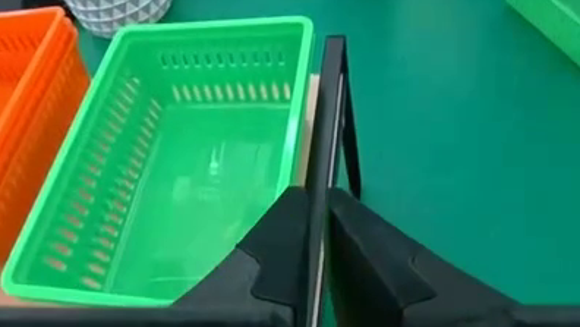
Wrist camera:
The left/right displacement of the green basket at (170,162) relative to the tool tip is seventy-two millimetres to the left.
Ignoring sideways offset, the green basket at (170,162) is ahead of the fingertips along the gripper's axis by one hundred sixty-nine millimetres.
